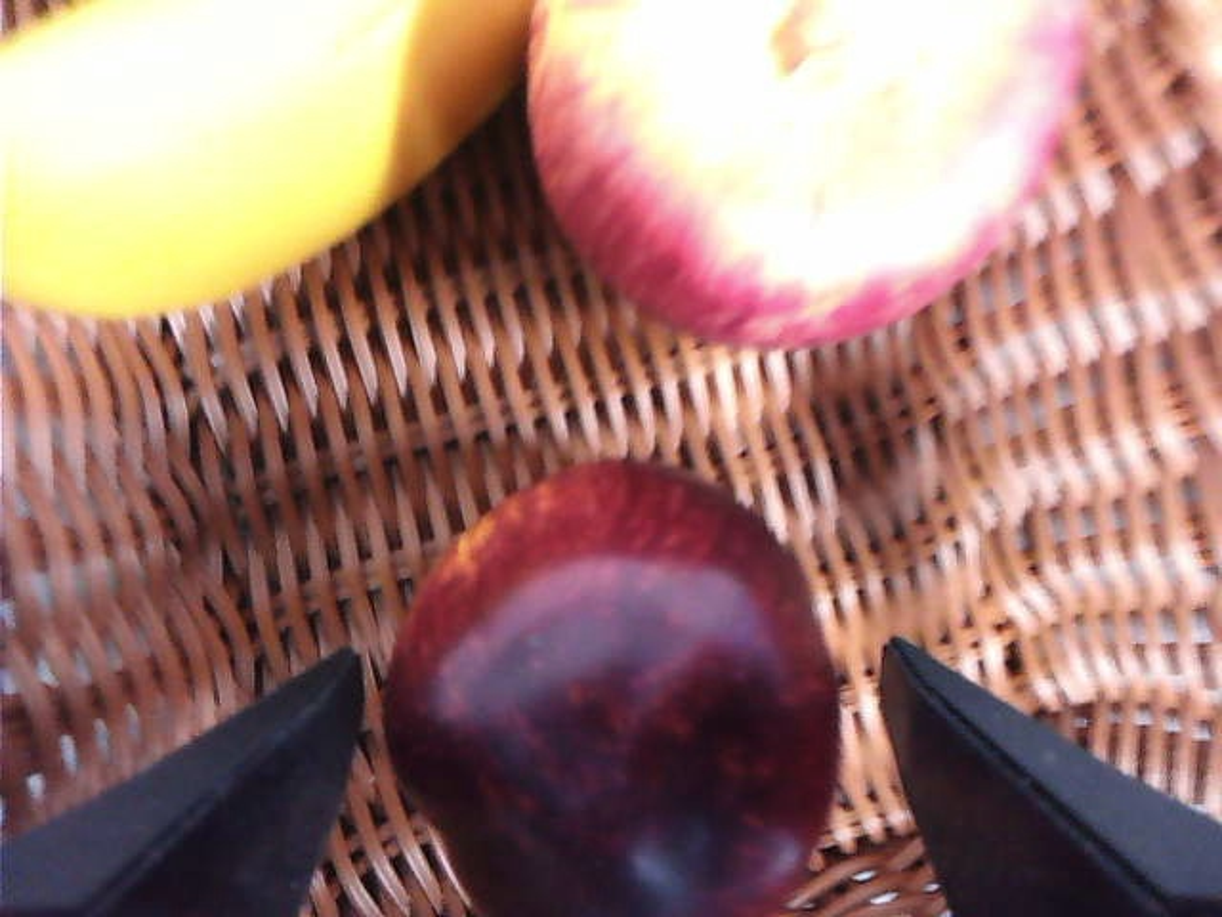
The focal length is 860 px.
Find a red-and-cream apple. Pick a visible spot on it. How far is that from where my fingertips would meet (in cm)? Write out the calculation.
Where the fingertips would meet: pixel (632, 668), depth ≈ 12.3 cm
Red-and-cream apple: pixel (802, 153), depth ≈ 9.9 cm
Forward = object depth - fingertip depth = 9.9 - 12.3 = -2.4 cm
Right of the fingertips ≈ 1.9 cm
Down from the fingertips ≈ -6.4 cm
Straight-line distance = √(forward² + right² + down²) = √((-2.4)² + 1.9² + (-6.4)²) = 7.1 cm
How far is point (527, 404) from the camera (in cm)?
15.8
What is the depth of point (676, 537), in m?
0.098
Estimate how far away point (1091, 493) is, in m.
0.143
